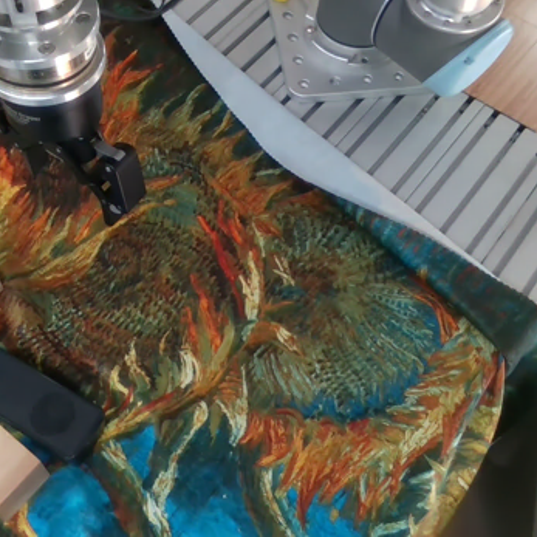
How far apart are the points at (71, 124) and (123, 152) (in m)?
0.04
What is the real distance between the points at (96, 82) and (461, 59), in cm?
51.5
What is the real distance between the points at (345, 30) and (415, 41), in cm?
12.8
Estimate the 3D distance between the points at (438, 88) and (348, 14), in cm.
15.8
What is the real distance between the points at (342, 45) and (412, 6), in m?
0.16
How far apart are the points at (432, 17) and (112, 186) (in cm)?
48.5
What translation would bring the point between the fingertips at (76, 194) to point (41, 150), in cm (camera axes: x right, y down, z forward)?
-3.1, -3.8, -0.5
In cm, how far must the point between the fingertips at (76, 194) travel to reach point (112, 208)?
6.0
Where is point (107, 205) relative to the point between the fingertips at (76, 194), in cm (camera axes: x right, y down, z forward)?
3.6, 1.4, -5.5
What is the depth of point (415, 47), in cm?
87.7
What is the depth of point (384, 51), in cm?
93.4
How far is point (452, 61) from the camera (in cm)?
85.6
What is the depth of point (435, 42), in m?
0.85
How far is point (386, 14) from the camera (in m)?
0.90
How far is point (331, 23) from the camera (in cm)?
97.8
